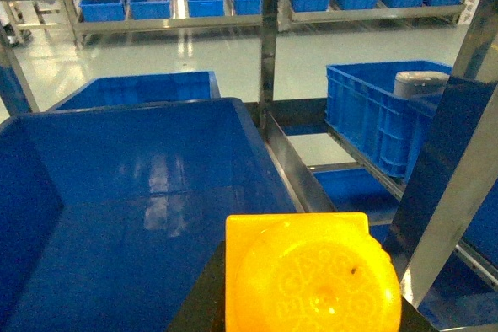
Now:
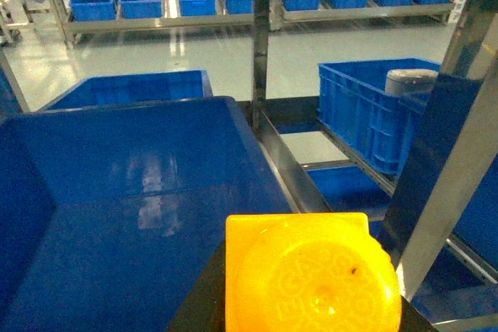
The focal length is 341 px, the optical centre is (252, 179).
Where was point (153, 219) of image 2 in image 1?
[159, 220]
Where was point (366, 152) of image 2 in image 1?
[373, 154]
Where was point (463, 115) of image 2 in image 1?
[475, 119]
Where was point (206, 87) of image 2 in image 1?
[213, 88]
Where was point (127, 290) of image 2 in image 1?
[132, 290]
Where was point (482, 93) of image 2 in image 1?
[495, 97]
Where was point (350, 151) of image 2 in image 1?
[357, 153]
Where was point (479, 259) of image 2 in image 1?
[489, 265]
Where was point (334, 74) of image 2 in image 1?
[342, 76]
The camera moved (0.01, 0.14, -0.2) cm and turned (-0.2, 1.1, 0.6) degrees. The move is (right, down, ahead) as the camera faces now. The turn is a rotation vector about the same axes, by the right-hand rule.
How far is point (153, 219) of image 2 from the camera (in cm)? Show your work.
Match in image 1: (159, 220)
Lens distortion: small
With the camera's turn undone = (159, 220) rotated by (0.2, -1.1, -0.6) degrees = (152, 220)
Disparity in x = 152 - 153 = -1 px, too small to triangulate
Depth by eye ~ 55.9 cm
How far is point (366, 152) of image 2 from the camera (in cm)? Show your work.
Match in image 1: (373, 154)
Lens distortion: small
With the camera's turn undone = (373, 154) rotated by (0.2, -1.1, -0.6) degrees = (365, 152)
Disparity in x = 365 - 366 = -1 px, too small to triangulate
Depth by eye ~ 74.9 cm
